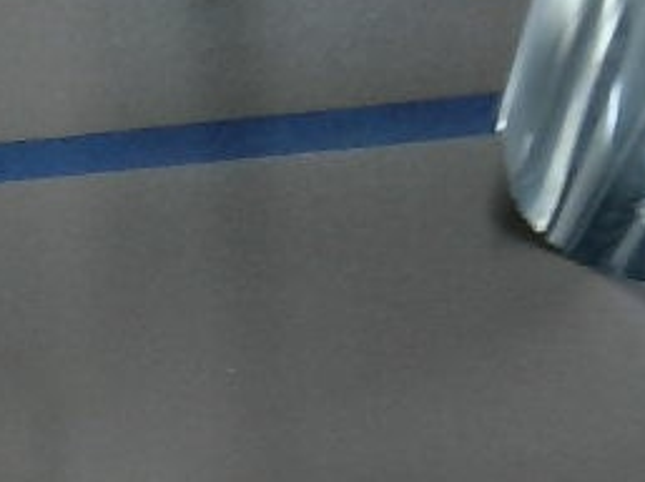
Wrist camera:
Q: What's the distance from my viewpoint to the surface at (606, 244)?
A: 27.2cm
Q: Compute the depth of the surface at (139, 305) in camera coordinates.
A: 28.0cm
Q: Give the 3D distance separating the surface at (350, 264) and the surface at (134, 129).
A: 6.3cm
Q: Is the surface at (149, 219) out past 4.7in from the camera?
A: yep
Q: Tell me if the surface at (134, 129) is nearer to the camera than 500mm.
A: yep
